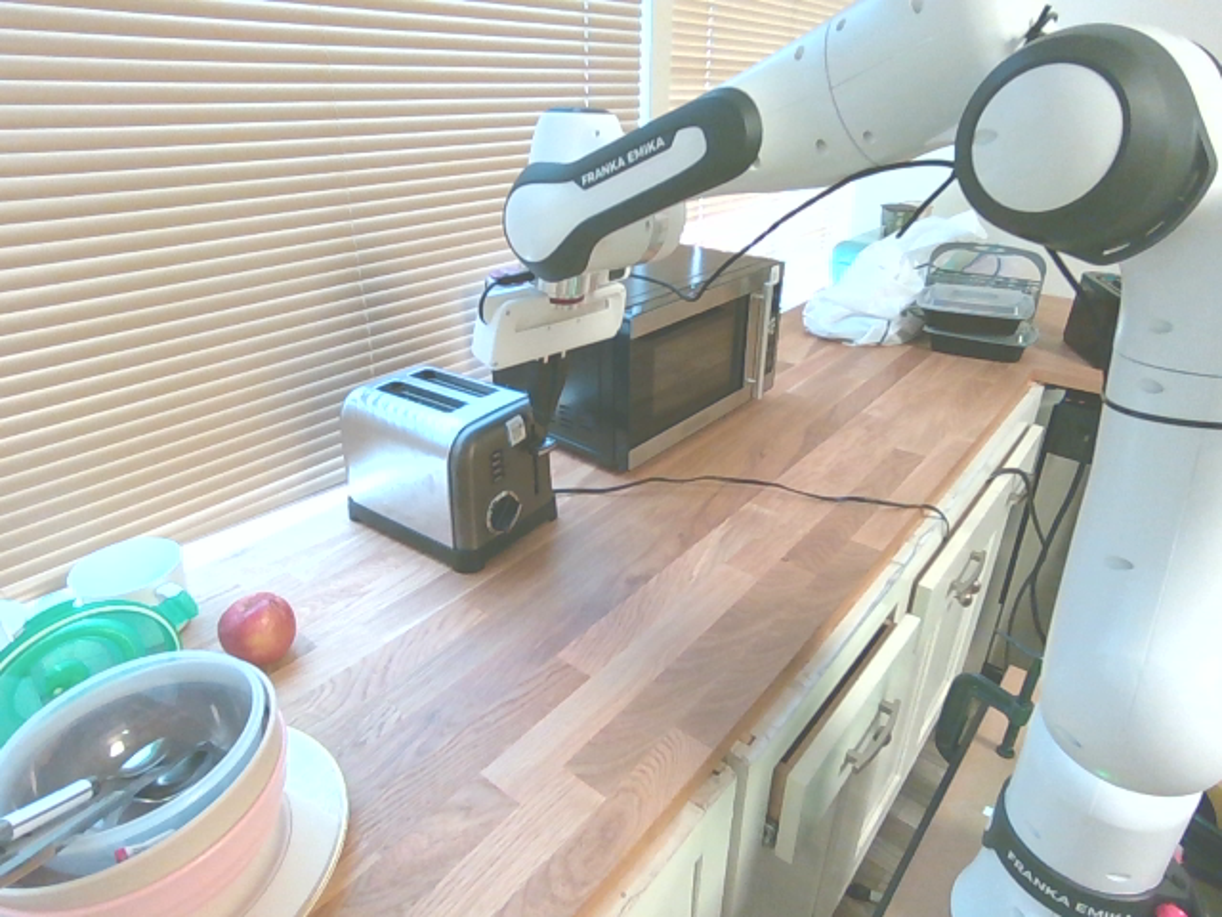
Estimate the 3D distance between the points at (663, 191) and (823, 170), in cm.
11.4
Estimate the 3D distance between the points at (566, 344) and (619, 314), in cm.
8.4
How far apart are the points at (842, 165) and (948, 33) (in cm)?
10.2
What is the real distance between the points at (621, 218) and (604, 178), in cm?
3.3
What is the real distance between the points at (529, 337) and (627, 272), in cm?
13.8
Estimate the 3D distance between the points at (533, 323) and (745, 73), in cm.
35.4
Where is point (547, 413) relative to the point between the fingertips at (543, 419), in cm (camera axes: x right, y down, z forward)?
0.6, -0.6, -1.7
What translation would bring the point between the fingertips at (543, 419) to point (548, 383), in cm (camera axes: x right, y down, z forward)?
1.0, -4.0, -4.0
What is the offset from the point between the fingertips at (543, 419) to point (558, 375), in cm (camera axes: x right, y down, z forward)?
2.1, -4.9, -3.5
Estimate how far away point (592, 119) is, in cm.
71.8
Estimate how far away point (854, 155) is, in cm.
52.5
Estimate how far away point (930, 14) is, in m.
0.456
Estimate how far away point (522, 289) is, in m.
0.799
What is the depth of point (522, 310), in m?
0.793
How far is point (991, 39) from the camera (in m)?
0.446
